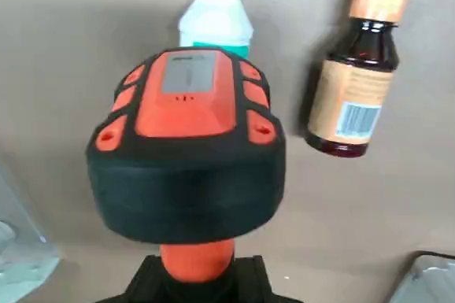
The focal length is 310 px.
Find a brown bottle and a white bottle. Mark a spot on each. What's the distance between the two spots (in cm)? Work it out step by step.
Brown bottle: pixel (360, 64), depth ≈ 17.7 cm
White bottle: pixel (215, 20), depth ≈ 17.1 cm
Difference across the image ≈ 8.7 cm
Depth difference = 17.7 - 17.1 = 0.6 cm
Distance = √(difference across the image² + depth difference²) = √(8.7² + 0.6²) = 8.7 cm
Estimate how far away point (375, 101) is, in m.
0.185
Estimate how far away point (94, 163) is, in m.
0.078
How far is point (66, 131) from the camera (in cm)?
25.6
